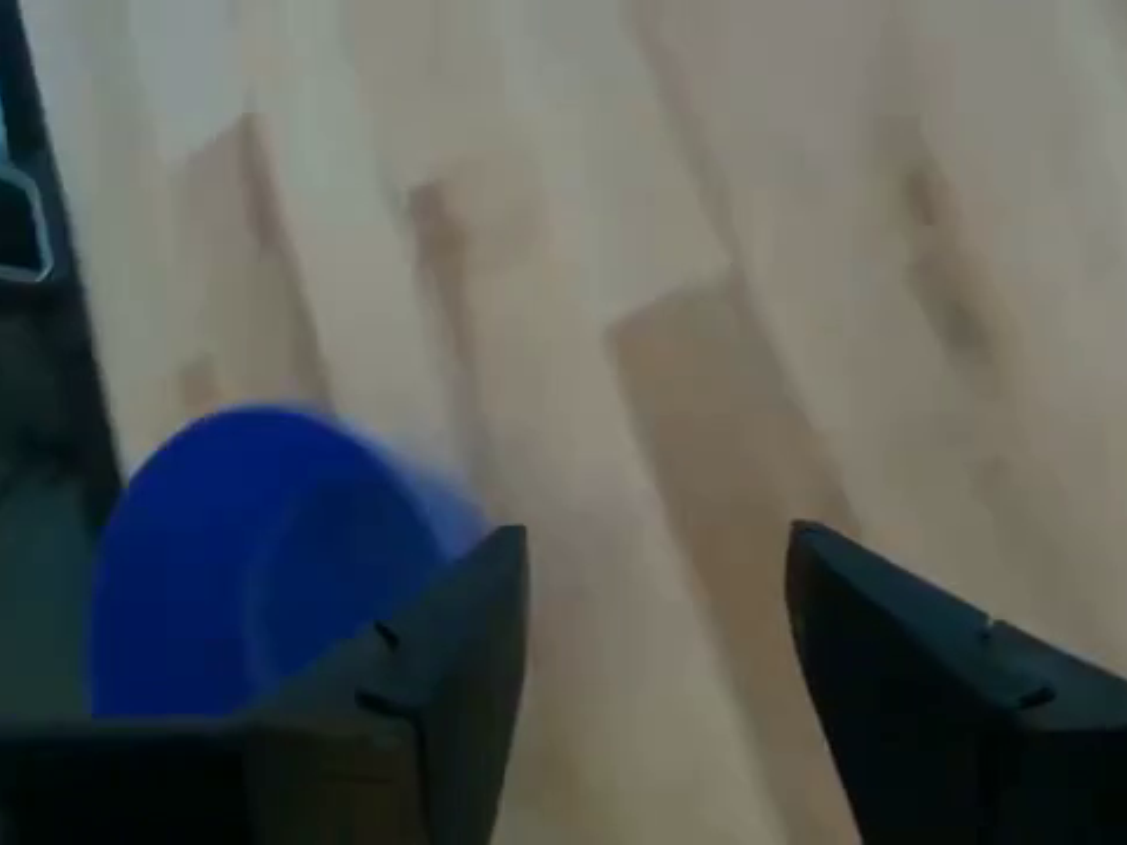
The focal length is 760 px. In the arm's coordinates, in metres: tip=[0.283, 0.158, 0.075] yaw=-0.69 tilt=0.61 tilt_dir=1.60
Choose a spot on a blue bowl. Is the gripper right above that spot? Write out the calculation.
Blue bowl: pixel (280, 531)
Where the gripper would land: (785, 529)
Gap right in the image: about -0.147 m
Gap up in the image: about -0.004 m
Image right, in the arm's axes = (cos(yaw), sin(yaw)) = (cos(-0.69), sin(-0.69)) = (0.771, -0.637)
Image up, in the arm's axes = (-sin(yaw), cos(yaw)) = (0.637, 0.771)
Move = gap right * image right + gap up * image up = -0.147 * (0.771, -0.637) + (-0.004) * (0.637, 0.771) = (-0.116, 0.091) m
Target = tip + move = (0.283, 0.158) + (-0.116, 0.091) = (0.167, 0.249) m
Length of the move = sqrt((-0.116)^2 + 0.091^2) = 0.147 m
Lined up (within 0.02 m)? 0.147 >= 0.02, so no
